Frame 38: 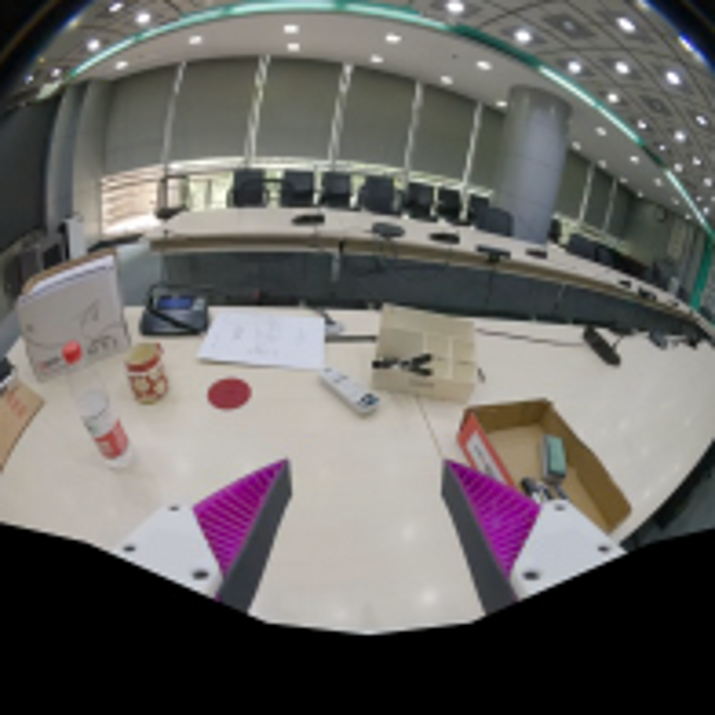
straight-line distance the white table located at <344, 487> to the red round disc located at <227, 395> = 0.291 meters.
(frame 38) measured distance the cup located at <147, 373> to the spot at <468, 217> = 6.315 meters.
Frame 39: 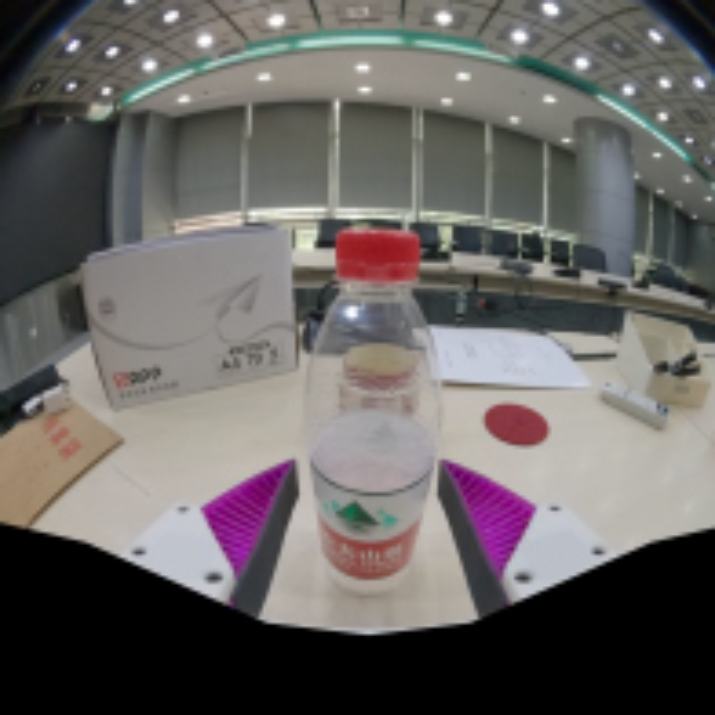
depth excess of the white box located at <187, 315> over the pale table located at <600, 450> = 0.086 meters.
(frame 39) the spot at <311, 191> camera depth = 4.469 meters.
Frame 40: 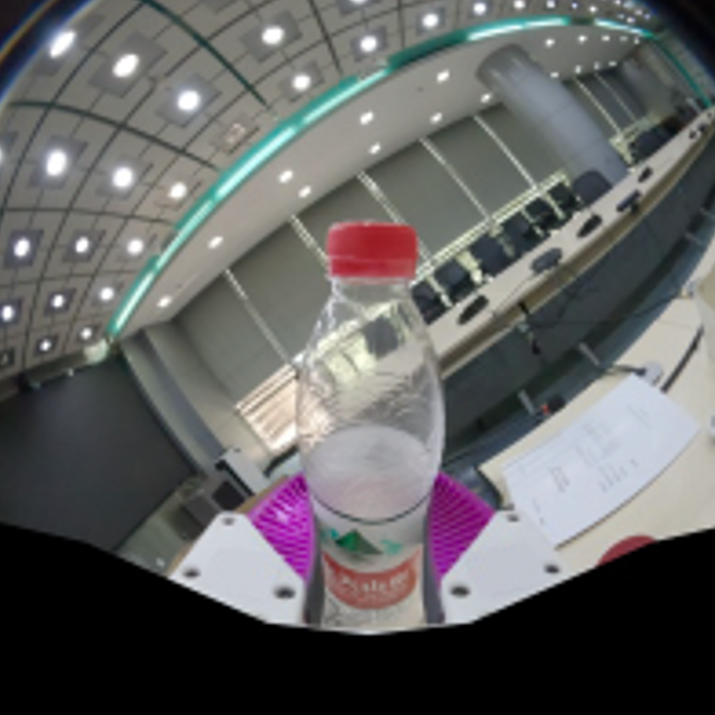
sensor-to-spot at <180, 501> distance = 3.630 meters.
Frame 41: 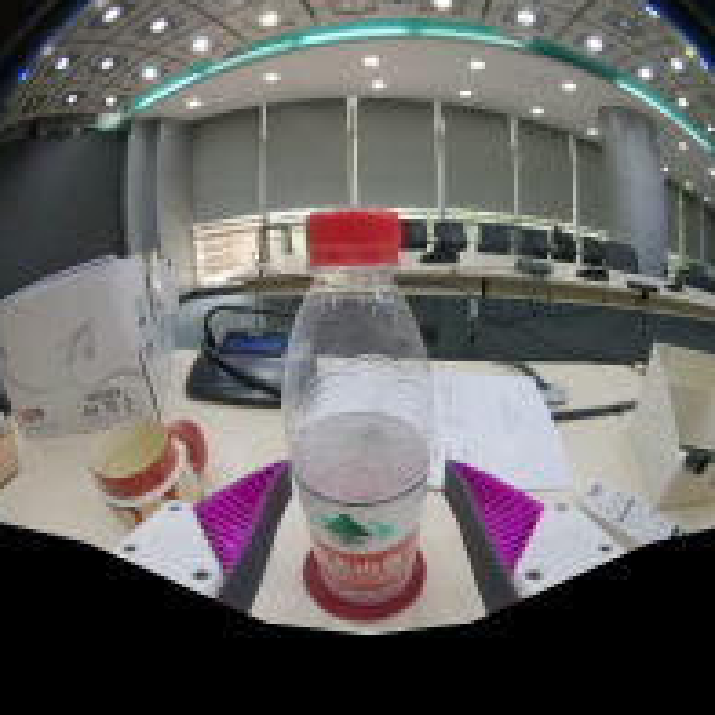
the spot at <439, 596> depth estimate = 0.168 meters.
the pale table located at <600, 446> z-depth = 0.278 meters.
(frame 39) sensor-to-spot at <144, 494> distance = 0.240 meters.
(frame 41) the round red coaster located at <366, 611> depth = 0.162 meters.
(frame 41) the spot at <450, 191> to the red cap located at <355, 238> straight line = 5.212 meters.
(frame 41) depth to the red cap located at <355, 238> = 0.093 meters.
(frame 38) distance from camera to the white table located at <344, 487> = 0.458 meters.
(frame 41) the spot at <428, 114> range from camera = 3.840 meters.
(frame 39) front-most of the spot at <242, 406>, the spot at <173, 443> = The spot at <173, 443>.
